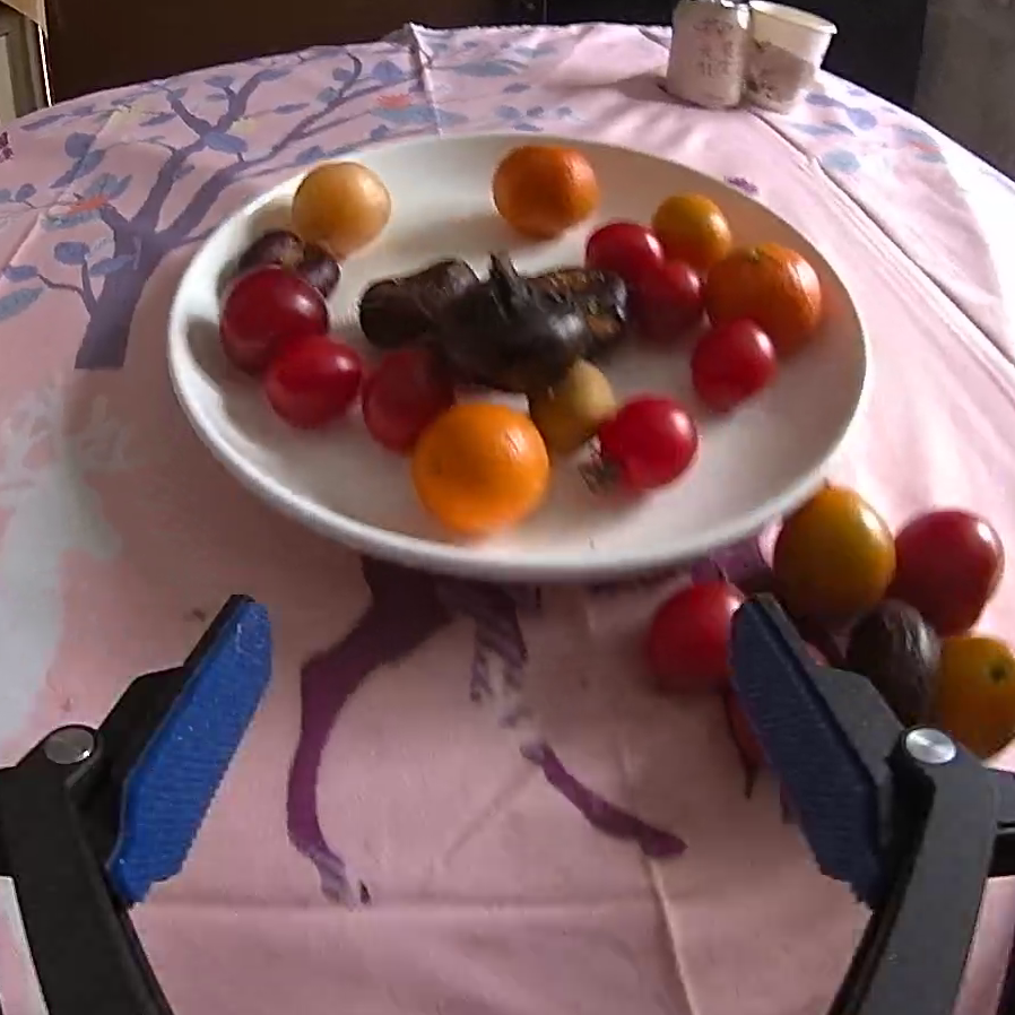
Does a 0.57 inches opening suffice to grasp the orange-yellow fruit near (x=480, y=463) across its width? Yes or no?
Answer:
No.
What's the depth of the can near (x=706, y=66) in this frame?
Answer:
Estimated at 18.8 inches.
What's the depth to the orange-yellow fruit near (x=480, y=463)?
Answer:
About 7.0 inches from the camera.
